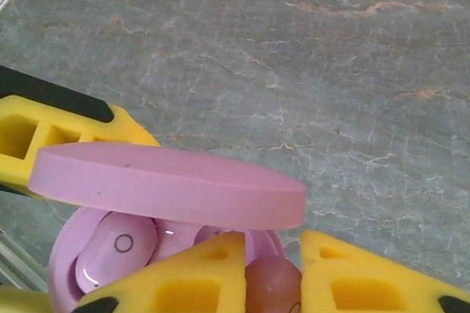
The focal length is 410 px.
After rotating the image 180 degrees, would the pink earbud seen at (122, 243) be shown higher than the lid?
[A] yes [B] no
A
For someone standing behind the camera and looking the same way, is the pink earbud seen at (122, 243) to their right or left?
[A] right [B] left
B
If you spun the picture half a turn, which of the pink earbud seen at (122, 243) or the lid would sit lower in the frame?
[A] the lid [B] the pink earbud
A
